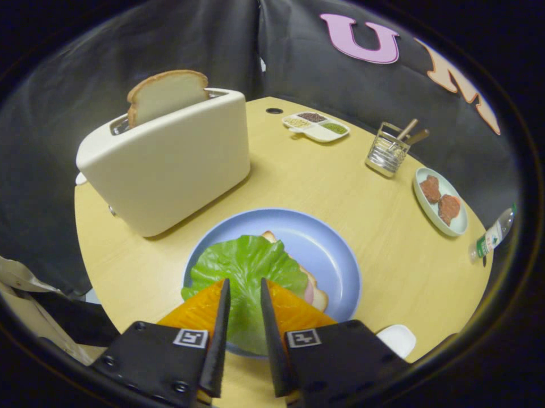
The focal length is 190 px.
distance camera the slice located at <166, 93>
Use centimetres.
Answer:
13.1 centimetres
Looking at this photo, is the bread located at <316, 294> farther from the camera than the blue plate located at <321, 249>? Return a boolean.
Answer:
false
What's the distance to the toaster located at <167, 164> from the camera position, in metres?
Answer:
0.172 metres
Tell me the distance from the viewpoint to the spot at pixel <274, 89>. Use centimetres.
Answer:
73.6 centimetres
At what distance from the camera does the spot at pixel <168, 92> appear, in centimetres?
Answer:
13.2 centimetres
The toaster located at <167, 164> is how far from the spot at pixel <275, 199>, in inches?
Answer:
7.3 inches
